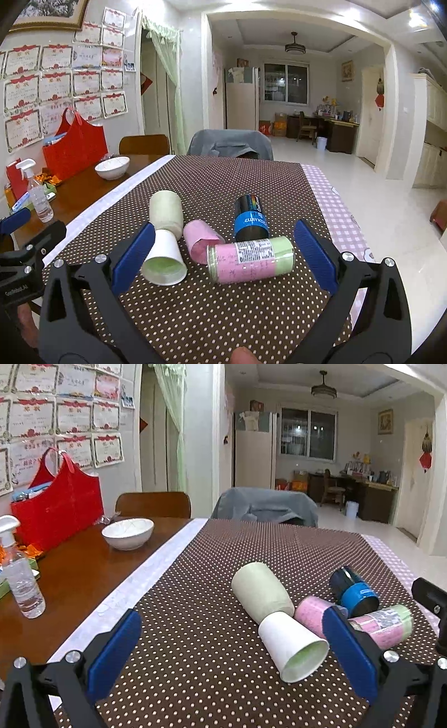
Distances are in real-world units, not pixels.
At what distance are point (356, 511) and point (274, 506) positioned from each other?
325.4 cm

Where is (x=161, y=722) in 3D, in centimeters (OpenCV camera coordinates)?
(-7.3, 20.1, 18.2)

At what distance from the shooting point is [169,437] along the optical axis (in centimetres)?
214.4

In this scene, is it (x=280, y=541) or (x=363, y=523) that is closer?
(x=280, y=541)

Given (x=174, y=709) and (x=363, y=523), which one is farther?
(x=363, y=523)

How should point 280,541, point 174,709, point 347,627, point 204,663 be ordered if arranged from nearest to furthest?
point 347,627, point 174,709, point 204,663, point 280,541

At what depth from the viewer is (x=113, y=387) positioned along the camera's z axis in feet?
3.209

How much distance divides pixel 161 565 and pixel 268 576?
0.282 metres

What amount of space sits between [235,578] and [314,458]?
200.74 inches

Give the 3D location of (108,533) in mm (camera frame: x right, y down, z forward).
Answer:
(-361, -38, 615)

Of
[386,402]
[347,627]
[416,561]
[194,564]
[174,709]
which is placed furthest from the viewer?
[386,402]

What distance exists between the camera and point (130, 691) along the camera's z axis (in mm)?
217

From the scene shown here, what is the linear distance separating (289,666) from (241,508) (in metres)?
0.862

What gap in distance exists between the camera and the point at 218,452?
227.1 cm

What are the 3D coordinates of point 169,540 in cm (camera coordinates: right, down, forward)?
(-16.7, -1.7, 66.5)

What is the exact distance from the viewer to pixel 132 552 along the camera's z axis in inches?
23.42

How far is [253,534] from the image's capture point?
2.345ft

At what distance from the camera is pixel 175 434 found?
213.7 cm

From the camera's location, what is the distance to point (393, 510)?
3186 millimetres

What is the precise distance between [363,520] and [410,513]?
0.990 metres

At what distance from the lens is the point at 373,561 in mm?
524

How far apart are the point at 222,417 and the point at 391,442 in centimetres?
341.4

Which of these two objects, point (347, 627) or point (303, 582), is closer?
point (347, 627)
